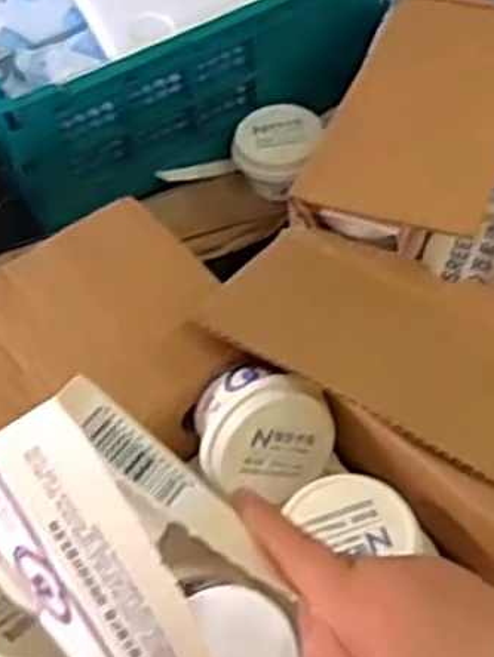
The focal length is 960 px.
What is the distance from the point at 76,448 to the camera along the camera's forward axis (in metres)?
0.416

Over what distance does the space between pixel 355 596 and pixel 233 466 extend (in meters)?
0.206

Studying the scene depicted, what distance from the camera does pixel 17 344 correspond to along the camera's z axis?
2.020 feet

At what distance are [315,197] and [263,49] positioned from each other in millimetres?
212

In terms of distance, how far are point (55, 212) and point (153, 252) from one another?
0.218 m

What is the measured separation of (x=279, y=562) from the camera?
421mm

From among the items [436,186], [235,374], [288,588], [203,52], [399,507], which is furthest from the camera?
[203,52]

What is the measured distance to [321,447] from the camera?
0.624 meters

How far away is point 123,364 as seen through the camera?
625 mm

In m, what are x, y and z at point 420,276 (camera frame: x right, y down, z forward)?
(0.125, -0.038, 0.690)

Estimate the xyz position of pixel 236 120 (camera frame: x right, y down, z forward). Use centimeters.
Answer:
(-0.9, -19.3, 88.6)

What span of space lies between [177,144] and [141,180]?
0.152 feet

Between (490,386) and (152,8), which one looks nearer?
(490,386)

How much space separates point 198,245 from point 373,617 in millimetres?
506

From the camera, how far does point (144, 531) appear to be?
1.372ft

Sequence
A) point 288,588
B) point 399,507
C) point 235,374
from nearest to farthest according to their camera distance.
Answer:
point 288,588 → point 399,507 → point 235,374

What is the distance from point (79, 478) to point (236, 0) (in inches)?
22.21

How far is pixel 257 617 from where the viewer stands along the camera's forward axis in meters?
0.434

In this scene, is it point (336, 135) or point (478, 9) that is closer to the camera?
point (336, 135)

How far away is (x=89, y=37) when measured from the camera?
84.5 cm

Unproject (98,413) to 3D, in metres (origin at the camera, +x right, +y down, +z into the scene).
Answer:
(-0.065, 0.037, 0.432)

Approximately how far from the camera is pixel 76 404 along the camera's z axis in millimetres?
422

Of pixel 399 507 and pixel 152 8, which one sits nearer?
pixel 399 507
